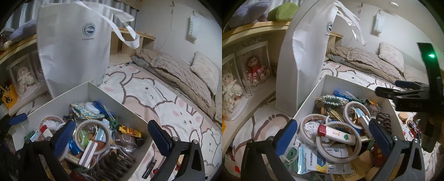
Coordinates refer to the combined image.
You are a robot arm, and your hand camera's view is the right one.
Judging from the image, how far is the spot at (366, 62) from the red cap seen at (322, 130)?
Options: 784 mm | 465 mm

784 mm

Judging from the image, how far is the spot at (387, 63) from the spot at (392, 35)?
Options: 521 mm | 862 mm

521 mm

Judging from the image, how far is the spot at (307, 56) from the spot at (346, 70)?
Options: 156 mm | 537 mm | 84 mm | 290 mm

537 mm

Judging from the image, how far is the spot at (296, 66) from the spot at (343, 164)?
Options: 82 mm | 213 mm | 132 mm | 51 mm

213 mm

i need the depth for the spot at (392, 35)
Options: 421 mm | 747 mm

747 mm

